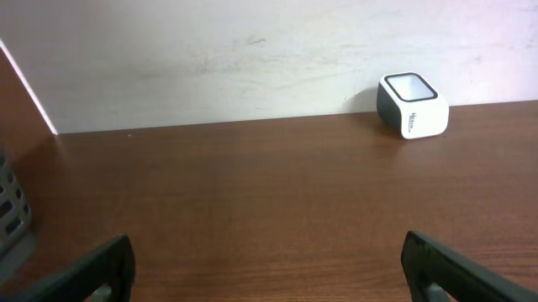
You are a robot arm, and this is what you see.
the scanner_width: 0.13 meters
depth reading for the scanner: 0.47 meters
